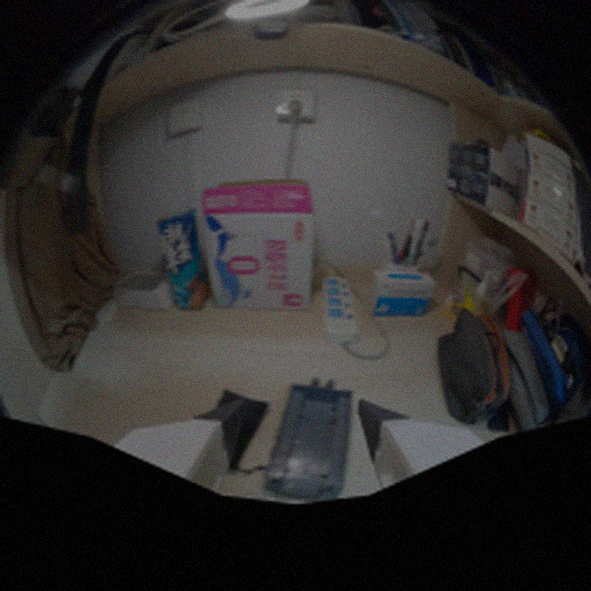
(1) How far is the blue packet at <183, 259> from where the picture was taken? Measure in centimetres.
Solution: 45.4
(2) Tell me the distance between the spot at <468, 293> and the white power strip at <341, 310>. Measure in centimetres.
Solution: 37.9
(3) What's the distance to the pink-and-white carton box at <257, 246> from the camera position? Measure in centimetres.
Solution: 44.9
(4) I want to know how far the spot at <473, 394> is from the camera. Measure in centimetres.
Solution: 25.0
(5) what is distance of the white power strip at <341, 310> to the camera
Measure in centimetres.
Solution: 48.7
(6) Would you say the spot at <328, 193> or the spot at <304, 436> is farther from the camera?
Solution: spot at <328, 193>
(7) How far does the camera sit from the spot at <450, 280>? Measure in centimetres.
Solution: 61.6
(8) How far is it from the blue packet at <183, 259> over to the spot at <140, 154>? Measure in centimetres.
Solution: 40.8
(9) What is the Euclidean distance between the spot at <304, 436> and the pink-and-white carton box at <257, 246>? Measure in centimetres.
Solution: 35.2
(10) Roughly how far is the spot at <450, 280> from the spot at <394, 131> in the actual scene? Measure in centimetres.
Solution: 48.5
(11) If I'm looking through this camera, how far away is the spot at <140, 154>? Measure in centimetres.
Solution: 46.1
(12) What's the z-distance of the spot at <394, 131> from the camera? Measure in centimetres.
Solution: 45.0
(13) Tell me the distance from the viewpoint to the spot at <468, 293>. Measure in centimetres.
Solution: 50.4
